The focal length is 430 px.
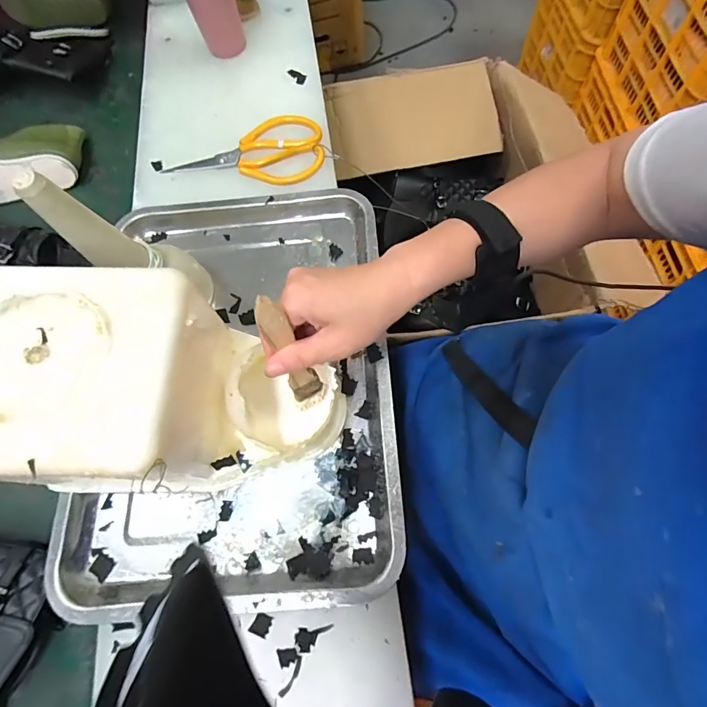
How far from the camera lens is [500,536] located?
0.35 m

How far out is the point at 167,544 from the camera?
0.39 meters

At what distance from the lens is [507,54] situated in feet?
6.26

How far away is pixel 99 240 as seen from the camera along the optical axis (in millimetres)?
332

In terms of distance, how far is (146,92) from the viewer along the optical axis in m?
0.57

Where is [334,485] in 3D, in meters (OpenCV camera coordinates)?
(-0.016, 0.113, 0.385)

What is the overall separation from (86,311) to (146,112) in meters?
0.43

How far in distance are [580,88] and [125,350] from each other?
150.7cm

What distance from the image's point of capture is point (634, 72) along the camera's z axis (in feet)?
3.19

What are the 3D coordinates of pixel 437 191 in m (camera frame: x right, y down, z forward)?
(0.155, -0.299, 0.754)

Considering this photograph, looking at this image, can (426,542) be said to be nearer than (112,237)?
No

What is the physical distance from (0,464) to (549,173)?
39.4cm

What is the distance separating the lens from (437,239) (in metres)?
0.30

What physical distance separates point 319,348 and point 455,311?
0.12 meters

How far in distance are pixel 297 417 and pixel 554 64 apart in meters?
1.53

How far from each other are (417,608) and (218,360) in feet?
1.00

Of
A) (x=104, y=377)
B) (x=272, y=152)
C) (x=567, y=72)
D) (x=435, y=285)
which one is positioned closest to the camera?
(x=104, y=377)

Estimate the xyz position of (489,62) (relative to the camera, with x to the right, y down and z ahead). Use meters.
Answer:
(0.243, -0.520, 0.710)

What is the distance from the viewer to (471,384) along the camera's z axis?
1.425 feet

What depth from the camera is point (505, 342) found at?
0.45 metres

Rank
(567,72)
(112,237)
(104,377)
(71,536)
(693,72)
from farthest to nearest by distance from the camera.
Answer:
(567,72) → (693,72) → (71,536) → (112,237) → (104,377)

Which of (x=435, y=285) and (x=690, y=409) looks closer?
(x=690, y=409)

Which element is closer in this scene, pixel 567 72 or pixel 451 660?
pixel 451 660
